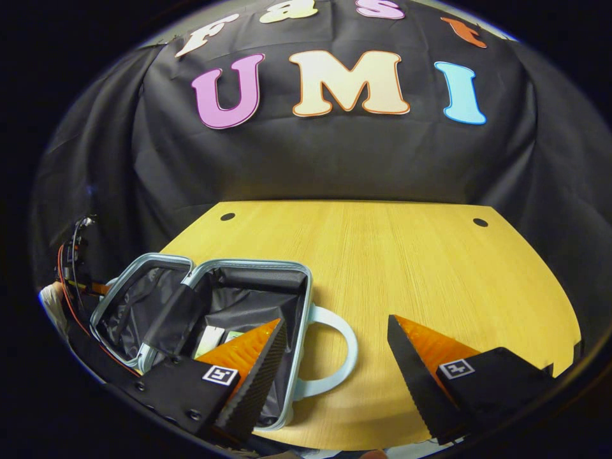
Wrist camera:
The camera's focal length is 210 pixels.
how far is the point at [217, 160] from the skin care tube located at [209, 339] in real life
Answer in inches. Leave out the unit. 25.2
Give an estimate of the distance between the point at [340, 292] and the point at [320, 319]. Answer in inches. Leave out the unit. 3.9
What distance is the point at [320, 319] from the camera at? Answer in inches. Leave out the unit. 10.8
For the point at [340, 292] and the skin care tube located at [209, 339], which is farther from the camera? point at [340, 292]
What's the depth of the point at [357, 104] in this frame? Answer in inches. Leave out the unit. 19.6
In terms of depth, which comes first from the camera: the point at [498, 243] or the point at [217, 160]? point at [498, 243]
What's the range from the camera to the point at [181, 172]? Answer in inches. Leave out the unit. 27.4
